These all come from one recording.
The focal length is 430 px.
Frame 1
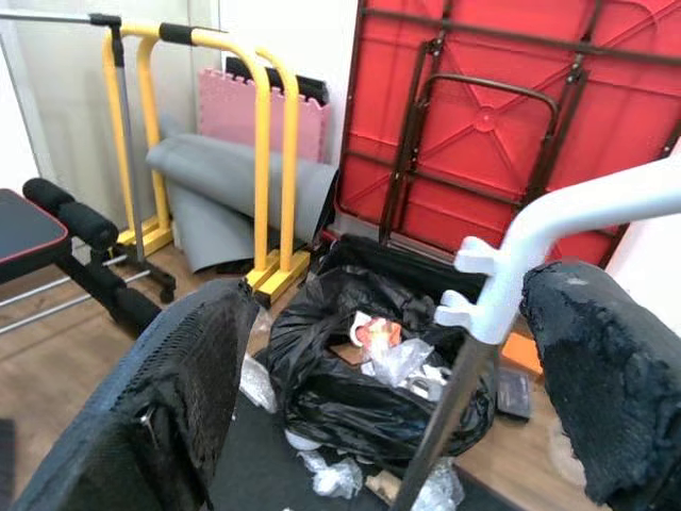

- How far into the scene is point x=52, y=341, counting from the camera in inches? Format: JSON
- {"estimate_in": 46.6}
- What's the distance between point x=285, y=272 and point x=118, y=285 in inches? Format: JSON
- {"estimate_in": 21.8}
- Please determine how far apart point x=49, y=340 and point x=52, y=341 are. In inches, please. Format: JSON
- {"estimate_in": 0.4}
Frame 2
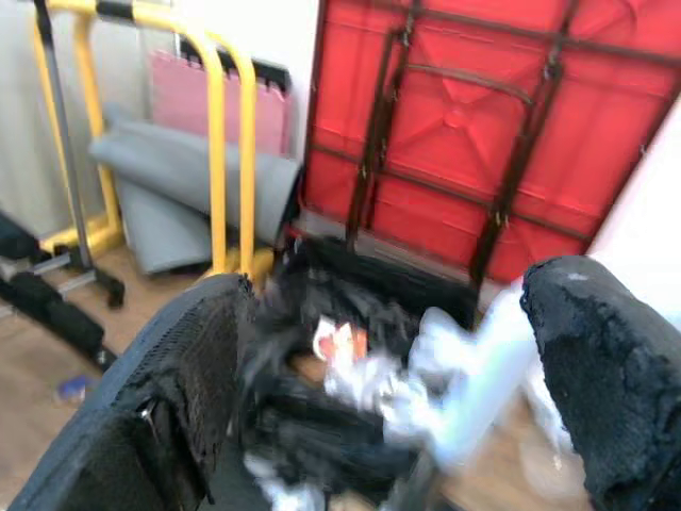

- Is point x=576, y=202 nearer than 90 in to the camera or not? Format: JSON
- {"estimate": true}
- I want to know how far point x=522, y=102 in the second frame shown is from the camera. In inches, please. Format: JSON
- {"estimate_in": 41.5}
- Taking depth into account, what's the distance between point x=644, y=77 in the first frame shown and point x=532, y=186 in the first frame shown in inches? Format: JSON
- {"estimate_in": 13.2}
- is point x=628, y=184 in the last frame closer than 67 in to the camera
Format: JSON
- {"estimate": true}
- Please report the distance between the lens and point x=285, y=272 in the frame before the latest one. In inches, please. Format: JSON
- {"estimate_in": 57.8}
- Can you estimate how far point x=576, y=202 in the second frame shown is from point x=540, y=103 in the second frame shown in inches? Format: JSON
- {"estimate_in": 10.8}
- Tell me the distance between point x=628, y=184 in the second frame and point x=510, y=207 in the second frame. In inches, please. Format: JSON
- {"estimate_in": 10.7}
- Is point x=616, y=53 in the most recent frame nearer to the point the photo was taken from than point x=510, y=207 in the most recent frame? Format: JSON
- {"estimate": true}
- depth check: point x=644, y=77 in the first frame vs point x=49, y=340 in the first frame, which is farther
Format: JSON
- {"estimate": "point x=49, y=340 in the first frame"}
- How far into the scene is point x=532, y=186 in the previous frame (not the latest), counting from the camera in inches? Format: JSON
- {"estimate_in": 45.8}
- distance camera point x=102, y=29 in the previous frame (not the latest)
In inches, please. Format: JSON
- {"estimate_in": 53.2}
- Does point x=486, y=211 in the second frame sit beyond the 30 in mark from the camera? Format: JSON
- {"estimate": true}
